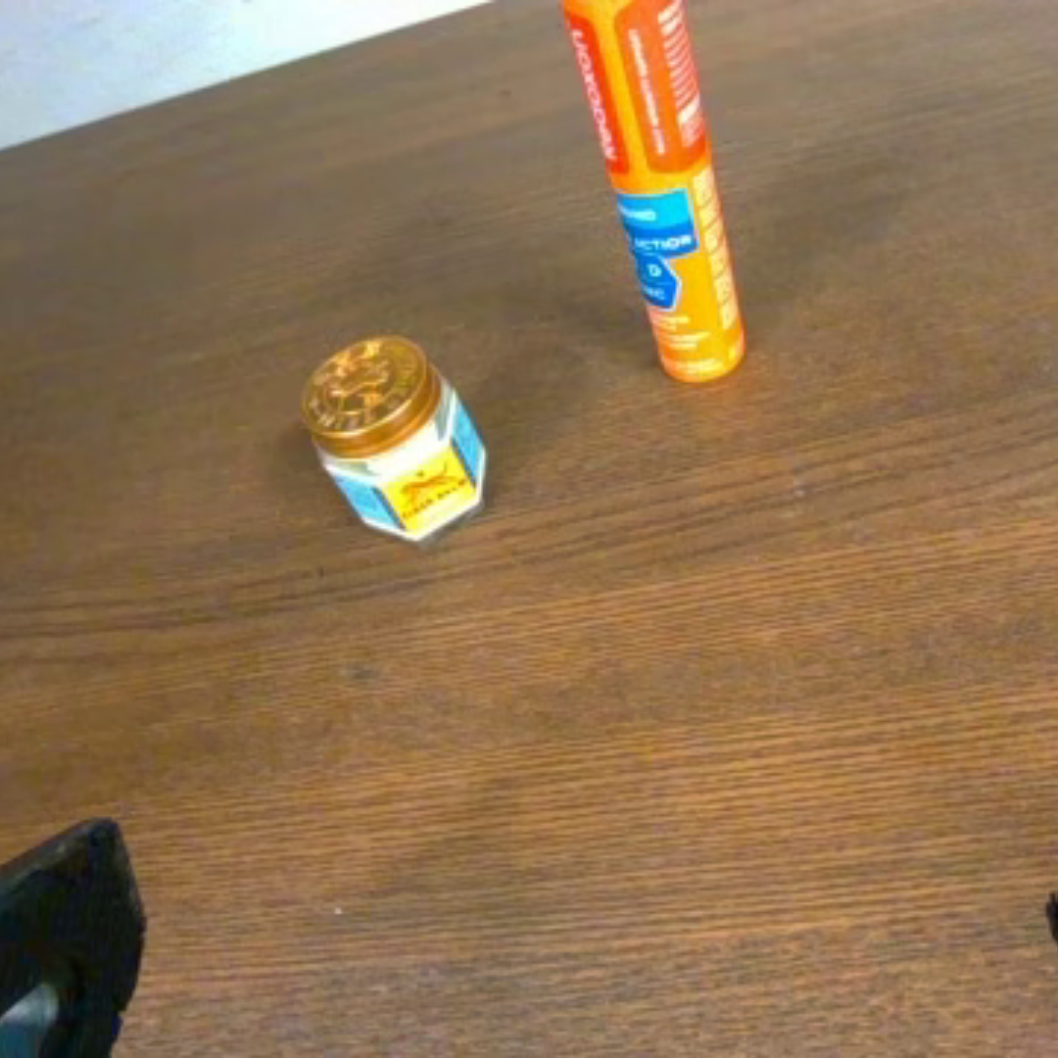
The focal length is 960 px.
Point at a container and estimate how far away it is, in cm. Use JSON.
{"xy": [695, 348], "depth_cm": 29.7}
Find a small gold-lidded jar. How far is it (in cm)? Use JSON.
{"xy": [386, 415], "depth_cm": 26.1}
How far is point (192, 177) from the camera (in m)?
0.501
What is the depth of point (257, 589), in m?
0.301
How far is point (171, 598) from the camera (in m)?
0.308
